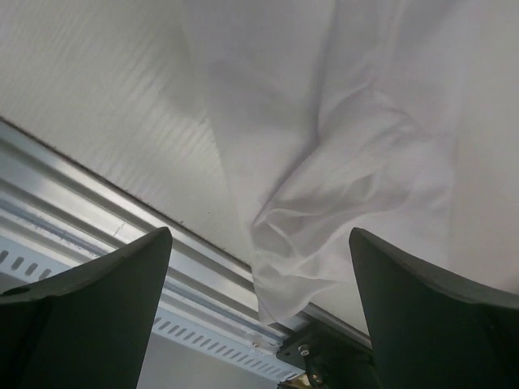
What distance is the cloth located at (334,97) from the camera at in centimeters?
19 cm

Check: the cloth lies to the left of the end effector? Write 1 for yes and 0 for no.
0

